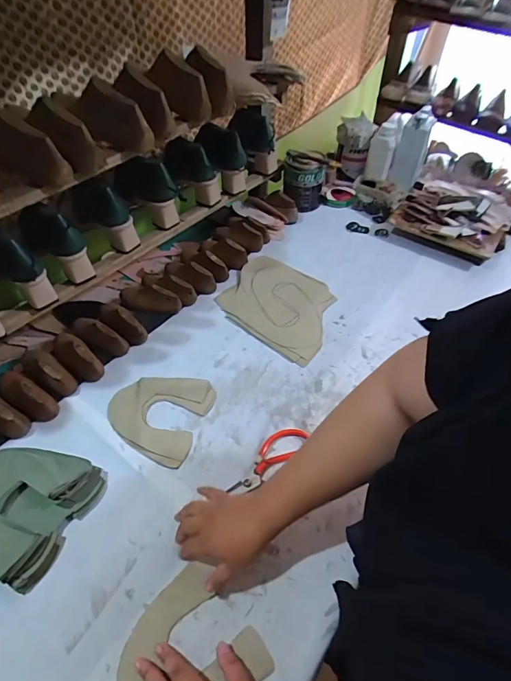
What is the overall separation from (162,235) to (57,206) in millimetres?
252

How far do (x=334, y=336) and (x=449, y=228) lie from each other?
1.427ft

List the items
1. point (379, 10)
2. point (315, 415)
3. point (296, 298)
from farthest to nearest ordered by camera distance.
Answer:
1. point (379, 10)
2. point (296, 298)
3. point (315, 415)

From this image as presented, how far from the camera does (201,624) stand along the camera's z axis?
0.496 metres

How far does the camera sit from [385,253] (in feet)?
3.186

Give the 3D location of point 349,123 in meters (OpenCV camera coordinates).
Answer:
(0.269, -0.617, 1.100)

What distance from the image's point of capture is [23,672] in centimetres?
46.8

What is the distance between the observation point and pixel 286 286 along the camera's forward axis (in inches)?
34.45

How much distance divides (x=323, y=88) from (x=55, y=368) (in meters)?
1.510

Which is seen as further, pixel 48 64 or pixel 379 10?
pixel 379 10

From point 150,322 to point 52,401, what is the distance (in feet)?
0.807

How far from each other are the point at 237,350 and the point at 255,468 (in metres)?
0.253

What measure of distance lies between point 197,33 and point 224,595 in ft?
4.253

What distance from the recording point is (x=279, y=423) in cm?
67.7

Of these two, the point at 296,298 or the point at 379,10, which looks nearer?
the point at 296,298

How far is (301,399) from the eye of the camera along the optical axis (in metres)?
0.707

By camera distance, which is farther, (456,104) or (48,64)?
(456,104)

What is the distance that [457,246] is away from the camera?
0.934 metres

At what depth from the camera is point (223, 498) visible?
1.718ft

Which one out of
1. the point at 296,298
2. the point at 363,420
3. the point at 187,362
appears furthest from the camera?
the point at 296,298

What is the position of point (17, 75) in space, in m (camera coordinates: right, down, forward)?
(-0.483, -0.537, 0.799)

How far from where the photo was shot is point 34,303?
697 mm

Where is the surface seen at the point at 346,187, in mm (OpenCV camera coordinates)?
(271, -456, 1148)
